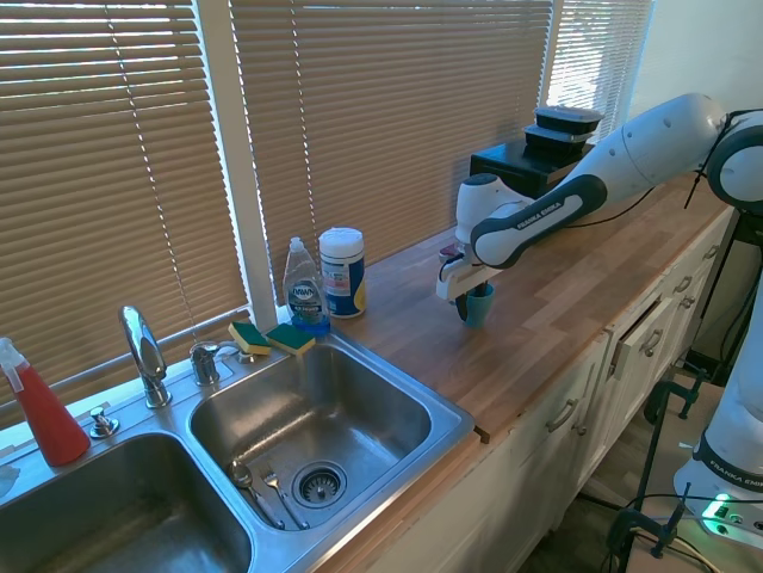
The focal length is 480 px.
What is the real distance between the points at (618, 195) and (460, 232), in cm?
32.4
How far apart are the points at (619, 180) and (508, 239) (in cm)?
19.3
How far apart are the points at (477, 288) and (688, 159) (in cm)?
52.6
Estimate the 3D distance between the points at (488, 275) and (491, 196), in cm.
21.9
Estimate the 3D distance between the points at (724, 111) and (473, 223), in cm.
43.1
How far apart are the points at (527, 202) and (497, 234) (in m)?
0.124
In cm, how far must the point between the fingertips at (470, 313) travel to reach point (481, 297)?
4.7
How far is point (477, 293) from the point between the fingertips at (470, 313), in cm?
5.2
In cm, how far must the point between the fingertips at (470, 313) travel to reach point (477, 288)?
6.4
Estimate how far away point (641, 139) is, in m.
0.700
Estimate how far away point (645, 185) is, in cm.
73.7
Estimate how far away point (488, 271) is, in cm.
108.1
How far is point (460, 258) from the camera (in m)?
1.017
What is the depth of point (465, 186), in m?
0.941
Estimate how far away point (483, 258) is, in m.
0.880
